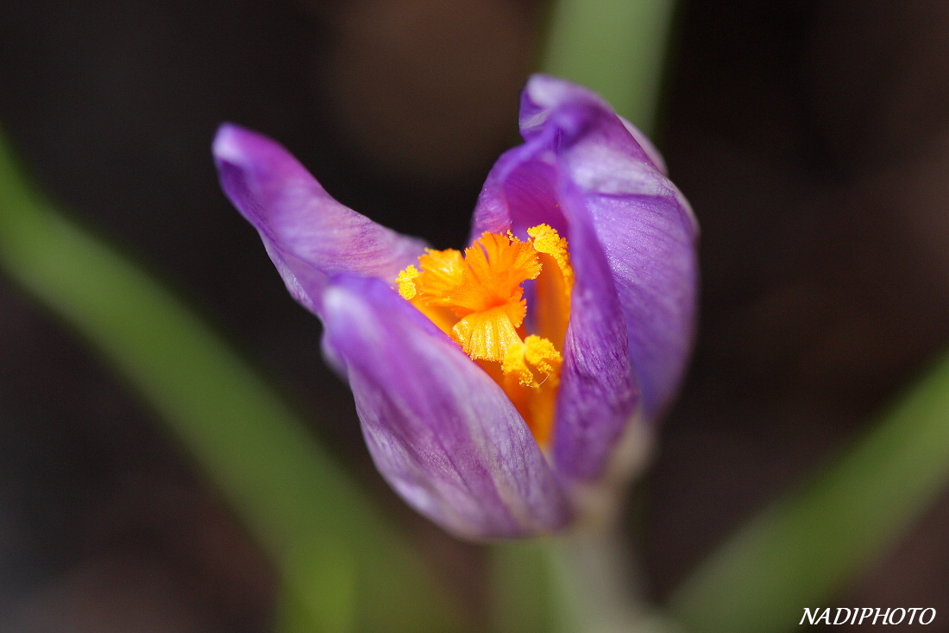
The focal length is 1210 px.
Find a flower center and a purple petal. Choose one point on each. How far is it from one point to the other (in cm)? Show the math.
Flower center: at (504, 312), depth ≈ 9.6 cm
Purple petal: at (591, 305), depth ≈ 8.8 cm
Offset across the image ≈ 0.6 cm
Depth offset = 9.6 - 8.8 = 0.8 cm
Straight-line distance = sqrt(offset across the image^2 + depth offset^2) = sqrt(0.6^2 + 0.8^2) = 1.0 cm
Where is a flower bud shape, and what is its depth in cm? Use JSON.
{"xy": [499, 314], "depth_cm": 9.6}
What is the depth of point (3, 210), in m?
0.116
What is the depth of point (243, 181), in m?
0.091
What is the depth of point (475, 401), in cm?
8.8
